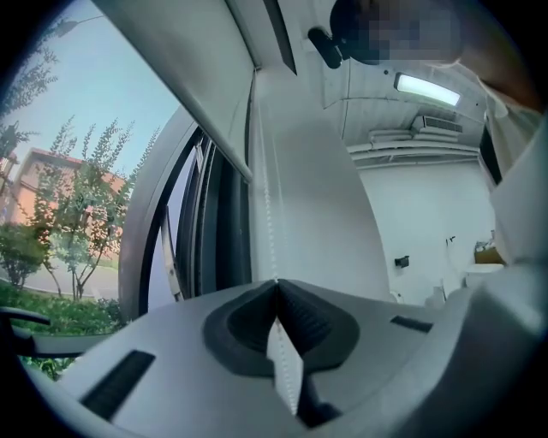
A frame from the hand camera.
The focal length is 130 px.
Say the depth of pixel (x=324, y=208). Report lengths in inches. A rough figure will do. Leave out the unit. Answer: 9
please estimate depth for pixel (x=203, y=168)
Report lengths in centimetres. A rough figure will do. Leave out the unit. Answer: 22
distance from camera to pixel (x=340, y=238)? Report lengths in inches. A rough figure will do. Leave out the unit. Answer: 8
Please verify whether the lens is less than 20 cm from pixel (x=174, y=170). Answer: No
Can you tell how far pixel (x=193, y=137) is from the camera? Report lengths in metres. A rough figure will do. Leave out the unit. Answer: 0.28
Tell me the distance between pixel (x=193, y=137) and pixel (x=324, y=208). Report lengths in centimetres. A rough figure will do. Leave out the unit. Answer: 38
